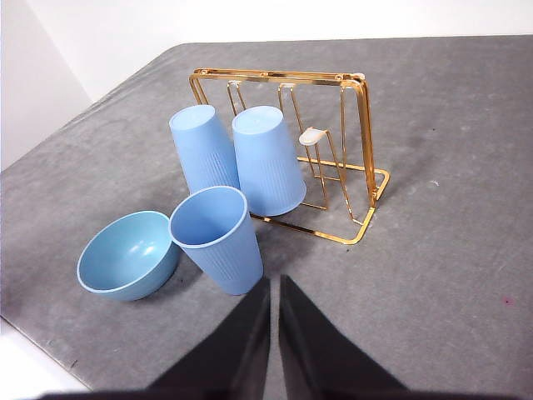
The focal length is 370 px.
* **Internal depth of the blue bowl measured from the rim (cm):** 5 cm
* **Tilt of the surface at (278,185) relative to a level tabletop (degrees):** 83 deg
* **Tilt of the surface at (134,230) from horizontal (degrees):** 64 deg
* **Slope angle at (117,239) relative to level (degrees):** 65 deg
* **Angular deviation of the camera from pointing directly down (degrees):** 48 deg
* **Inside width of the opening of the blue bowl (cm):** 11 cm
